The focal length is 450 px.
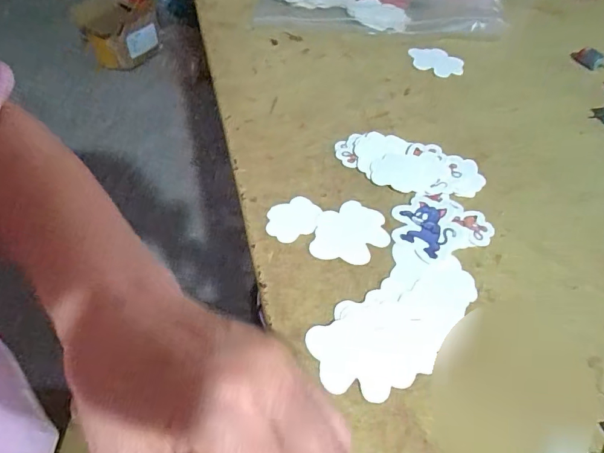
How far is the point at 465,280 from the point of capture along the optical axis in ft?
1.04

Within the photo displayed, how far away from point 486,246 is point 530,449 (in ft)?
0.47

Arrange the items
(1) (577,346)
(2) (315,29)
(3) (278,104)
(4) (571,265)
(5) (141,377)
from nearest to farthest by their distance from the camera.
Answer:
(5) (141,377) → (1) (577,346) → (4) (571,265) → (3) (278,104) → (2) (315,29)

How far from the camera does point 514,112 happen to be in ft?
1.49

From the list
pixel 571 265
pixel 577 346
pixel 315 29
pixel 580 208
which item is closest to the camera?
pixel 577 346

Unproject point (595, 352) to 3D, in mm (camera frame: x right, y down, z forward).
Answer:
(192, 82, 285)

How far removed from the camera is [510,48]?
1.747 ft

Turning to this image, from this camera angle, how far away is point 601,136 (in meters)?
0.43

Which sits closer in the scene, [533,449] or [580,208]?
[533,449]

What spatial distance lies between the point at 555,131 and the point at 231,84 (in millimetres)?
328

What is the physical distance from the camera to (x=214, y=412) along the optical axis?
0.493 ft

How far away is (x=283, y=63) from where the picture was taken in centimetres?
49.0

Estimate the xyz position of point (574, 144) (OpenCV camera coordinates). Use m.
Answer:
(0.266, -0.081, 0.428)

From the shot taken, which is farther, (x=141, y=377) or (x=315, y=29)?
(x=315, y=29)

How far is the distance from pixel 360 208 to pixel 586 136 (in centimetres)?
26.1

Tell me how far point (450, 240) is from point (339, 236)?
85mm

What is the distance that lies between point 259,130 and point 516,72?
307mm

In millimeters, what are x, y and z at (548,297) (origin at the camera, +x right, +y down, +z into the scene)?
(174, 50, 310)

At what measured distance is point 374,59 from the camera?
499 millimetres

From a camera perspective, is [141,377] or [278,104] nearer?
[141,377]

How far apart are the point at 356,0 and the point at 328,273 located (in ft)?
1.30

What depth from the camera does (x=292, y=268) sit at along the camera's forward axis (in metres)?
0.32

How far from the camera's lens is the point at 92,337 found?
0.18 metres
